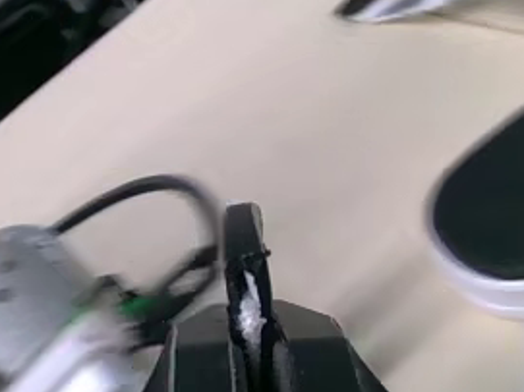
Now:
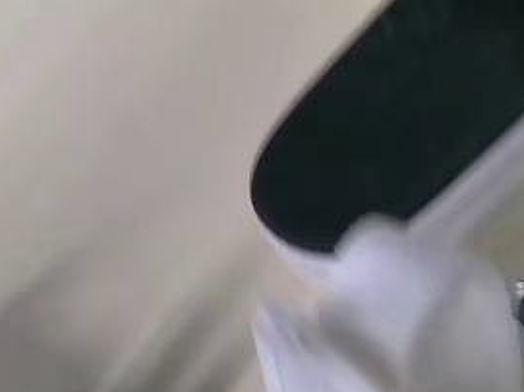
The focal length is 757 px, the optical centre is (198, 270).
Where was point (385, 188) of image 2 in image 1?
out of view
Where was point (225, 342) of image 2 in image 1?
[381, 342]
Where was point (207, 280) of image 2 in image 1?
[367, 288]
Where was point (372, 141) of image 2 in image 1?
out of view
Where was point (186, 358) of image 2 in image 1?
hidden
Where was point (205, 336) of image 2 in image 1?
[362, 335]
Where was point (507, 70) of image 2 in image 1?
out of view
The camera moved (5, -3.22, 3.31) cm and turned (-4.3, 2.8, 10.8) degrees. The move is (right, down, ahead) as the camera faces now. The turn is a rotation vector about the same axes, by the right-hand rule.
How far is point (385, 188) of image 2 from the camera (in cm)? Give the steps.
In image 1: out of view, so can't triangulate
Depth ≈ 23.0 cm
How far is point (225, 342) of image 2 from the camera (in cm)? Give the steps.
In image 1: (381, 342)
Lens distortion: small
Without the rotation = (381, 342) rotated by (4.3, -2.8, -10.8) degrees = (347, 253)
Shift in x = 347 - 225 = 122 px
Pixels from centre = 347 - 198 = 149 px
Depth = (focal length × move right - pixels from centre × move ahead) / shift = (757 × 5 - 149 × 3.31) / 122 = (3785 - 493.19) / 122 = 3291.81 / 122 = 27.0 cm
